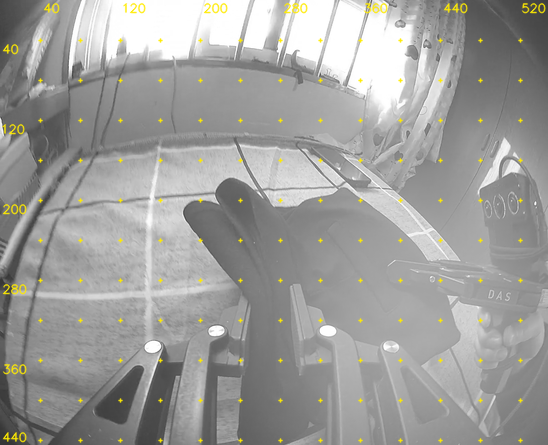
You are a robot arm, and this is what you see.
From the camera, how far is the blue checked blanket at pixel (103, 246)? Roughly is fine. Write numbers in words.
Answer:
Nineteen centimetres
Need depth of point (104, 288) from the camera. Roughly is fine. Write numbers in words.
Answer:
Sixteen centimetres
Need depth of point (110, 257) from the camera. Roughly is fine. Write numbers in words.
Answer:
Eighteen centimetres
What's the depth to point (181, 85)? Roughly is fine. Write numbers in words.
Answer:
Forty-five centimetres
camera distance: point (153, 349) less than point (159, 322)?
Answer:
Yes
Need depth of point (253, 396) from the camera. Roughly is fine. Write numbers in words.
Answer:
Nine centimetres
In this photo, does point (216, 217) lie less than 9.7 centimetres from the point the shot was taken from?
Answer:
No
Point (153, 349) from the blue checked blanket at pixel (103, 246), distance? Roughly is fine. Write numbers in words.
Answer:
Twenty centimetres
